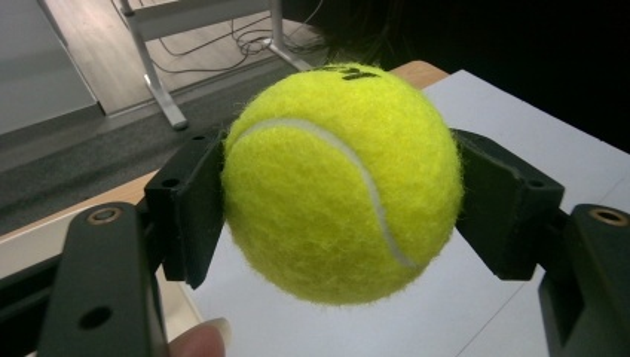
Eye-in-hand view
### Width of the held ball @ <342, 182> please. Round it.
around 0.07 m

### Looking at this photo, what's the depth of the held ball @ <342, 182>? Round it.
around 0.08 m

